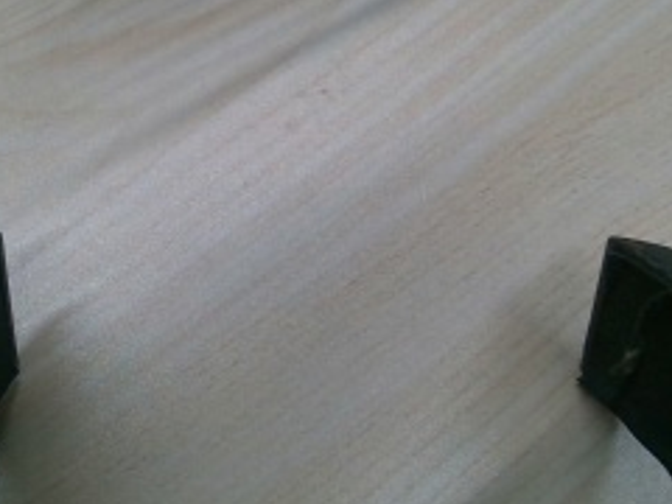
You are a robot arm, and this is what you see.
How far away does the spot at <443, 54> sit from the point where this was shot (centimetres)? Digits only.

13.1

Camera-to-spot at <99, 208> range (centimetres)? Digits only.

10.6

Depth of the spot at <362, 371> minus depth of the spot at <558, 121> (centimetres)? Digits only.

-2.6

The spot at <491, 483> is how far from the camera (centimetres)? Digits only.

9.7

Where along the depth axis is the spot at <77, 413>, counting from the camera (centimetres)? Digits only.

9.2

